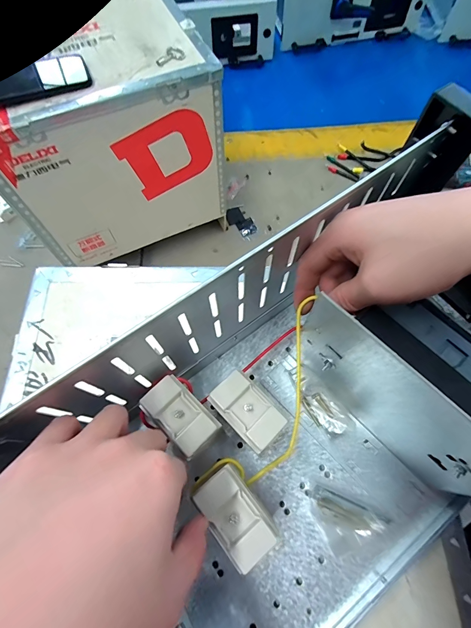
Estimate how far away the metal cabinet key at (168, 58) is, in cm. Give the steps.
Opposite edges: (155, 61), (184, 52)
Physical span: about 5.3 cm
Span in the image = sqrt((184 - 155)^2 + (61 - 52)^2) = 30 px
Focal length: about 330 px
Distance = focal length * physical span / span in the image = 330 * 5.3 / 30 = 58.3 cm
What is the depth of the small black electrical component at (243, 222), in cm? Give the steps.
Opposite edges: (227, 209), (254, 233)
Physical span: about 11.1 cm
Span in the image = sqrt((254 - 227)^2 + (233 - 209)^2) = 36 px
Distance = focal length * physical span / span in the image = 330 * 11.1 / 36 = 101.8 cm
